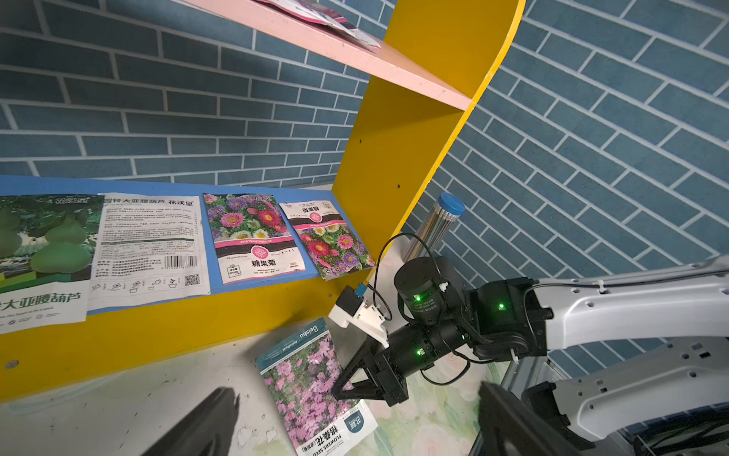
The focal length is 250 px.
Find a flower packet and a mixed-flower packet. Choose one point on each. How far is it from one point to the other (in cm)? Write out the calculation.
Flower packet: at (327, 425), depth ~ 36.8 cm
Mixed-flower packet: at (256, 250), depth ~ 37.0 cm
Gap across the image ~ 25.5 cm
Depth gap = 37.0 - 36.8 = 0.2 cm
Total distance = sqrt(gap across the image**2 + depth gap**2) = sqrt(25.5**2 + 0.2**2) = 25.5 cm
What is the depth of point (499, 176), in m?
0.657
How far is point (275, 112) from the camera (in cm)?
60.8
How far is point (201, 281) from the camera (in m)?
0.307
